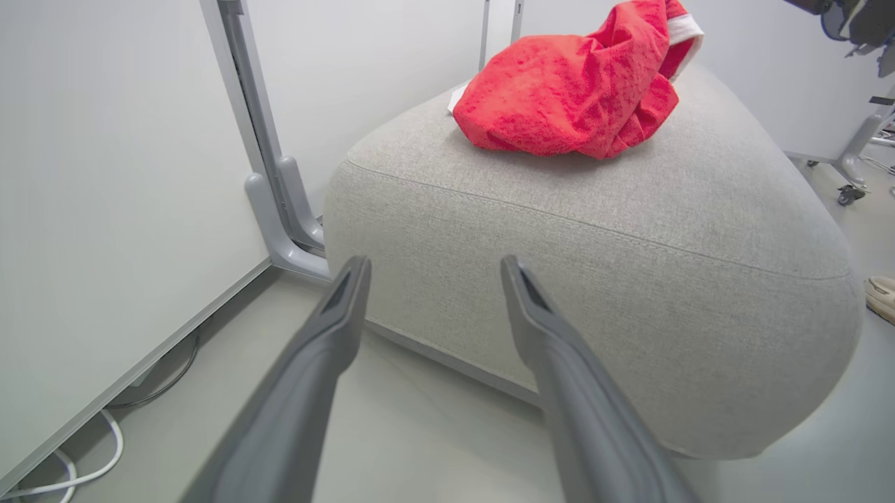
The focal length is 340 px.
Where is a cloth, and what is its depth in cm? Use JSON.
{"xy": [570, 93], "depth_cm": 30.5}
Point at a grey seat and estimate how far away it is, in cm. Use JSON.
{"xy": [679, 242], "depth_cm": 27.3}
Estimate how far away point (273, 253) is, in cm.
65.3
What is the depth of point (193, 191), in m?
0.48
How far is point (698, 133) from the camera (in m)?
0.39
